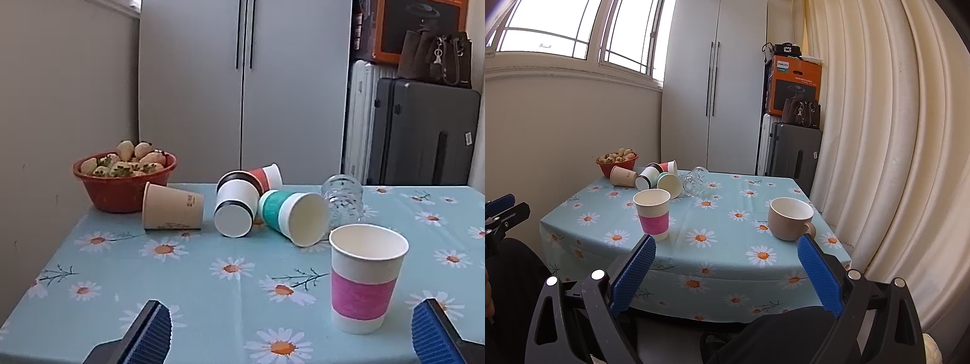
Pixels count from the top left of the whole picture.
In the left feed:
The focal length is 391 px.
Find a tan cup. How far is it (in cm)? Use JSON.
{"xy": [171, 207], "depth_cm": 53.5}
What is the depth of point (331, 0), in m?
1.69
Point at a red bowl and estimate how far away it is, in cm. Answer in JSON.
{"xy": [124, 188], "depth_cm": 56.4}
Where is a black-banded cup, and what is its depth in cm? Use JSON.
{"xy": [237, 204], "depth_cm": 53.6}
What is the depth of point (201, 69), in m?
1.72
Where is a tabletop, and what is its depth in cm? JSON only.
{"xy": [267, 289], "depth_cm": 43.5}
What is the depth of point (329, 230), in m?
0.58
